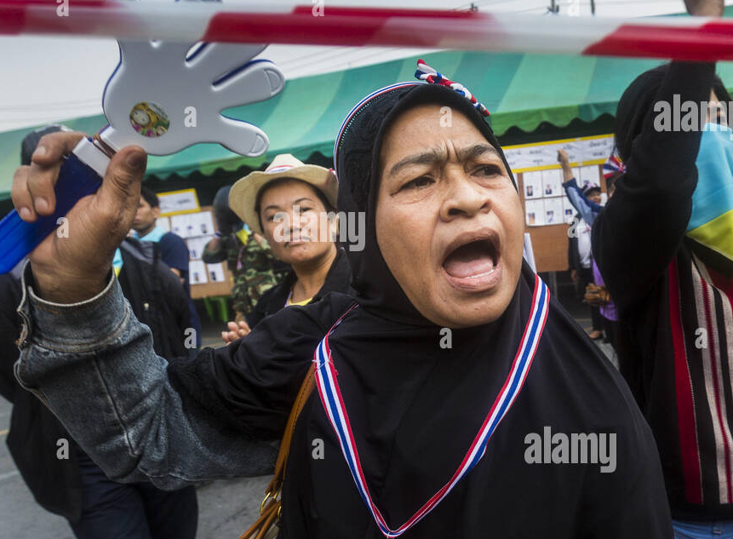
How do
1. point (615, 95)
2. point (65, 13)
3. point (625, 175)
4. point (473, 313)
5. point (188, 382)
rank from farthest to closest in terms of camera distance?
point (615, 95), point (625, 175), point (188, 382), point (473, 313), point (65, 13)

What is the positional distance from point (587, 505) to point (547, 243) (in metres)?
7.92

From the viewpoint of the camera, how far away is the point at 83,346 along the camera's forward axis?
96cm

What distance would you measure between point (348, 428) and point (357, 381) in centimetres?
9

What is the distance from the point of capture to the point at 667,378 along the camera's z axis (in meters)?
1.55

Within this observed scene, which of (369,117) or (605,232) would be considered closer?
(369,117)

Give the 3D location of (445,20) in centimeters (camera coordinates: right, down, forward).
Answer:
(12, -38, 92)

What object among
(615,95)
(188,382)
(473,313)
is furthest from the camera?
(615,95)

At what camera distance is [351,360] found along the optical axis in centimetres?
111

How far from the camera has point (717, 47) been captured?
3.30ft

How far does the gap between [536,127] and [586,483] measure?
23.0ft

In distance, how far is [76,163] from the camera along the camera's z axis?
0.89m

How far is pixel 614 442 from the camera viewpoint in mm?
980

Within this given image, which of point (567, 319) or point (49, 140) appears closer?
point (49, 140)

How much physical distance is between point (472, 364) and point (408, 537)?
0.30 m

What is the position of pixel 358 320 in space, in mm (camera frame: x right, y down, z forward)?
(-17, 100, 1171)

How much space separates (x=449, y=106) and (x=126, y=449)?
33.5 inches

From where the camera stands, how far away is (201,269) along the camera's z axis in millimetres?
10099

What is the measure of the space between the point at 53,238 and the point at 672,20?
1053 mm

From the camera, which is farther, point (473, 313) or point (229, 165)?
point (229, 165)

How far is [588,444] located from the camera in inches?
38.1

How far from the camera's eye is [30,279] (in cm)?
93

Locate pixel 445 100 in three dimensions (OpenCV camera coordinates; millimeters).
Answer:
(137, -298, 1065)
